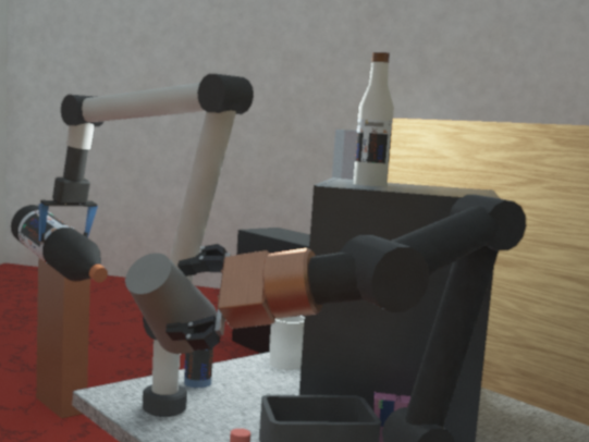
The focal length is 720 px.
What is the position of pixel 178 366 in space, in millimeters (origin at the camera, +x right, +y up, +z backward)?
(-202, -253, -1244)

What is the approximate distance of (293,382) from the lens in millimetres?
1447

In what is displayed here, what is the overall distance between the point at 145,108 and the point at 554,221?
84.5 cm

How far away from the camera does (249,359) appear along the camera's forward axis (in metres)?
1.565

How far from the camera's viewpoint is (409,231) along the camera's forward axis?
1.191 m

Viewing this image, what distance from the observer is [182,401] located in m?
1.238

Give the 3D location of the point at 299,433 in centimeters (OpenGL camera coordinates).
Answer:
(0.8, -31.6, -107.6)

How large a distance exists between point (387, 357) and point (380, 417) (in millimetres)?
111

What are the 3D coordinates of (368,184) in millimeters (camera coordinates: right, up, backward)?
(129, 64, -1285)

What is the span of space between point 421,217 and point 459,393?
0.971 feet

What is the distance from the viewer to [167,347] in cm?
82.9

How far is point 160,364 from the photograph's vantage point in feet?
4.027

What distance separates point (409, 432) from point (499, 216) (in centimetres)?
30.5

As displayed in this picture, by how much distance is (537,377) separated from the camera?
1.539 metres

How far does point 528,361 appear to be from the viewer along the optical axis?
155.2 cm

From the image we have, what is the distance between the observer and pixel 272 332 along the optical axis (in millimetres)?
1529

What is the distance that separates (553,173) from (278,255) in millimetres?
912
